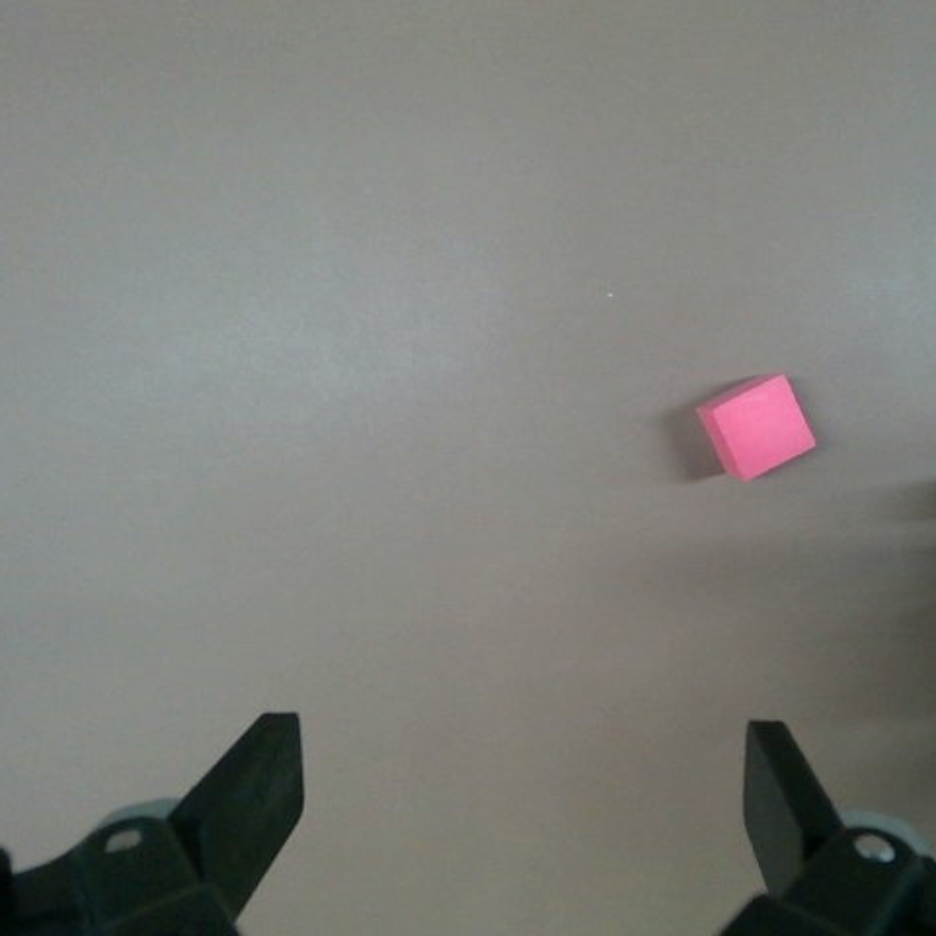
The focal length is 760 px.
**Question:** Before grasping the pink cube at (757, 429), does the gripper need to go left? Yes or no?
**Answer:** No

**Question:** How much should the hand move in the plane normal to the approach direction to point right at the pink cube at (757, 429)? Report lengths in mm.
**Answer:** Right: 145 mm and up: 62 mm

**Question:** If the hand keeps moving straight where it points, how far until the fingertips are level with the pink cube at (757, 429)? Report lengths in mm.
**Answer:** 395 mm

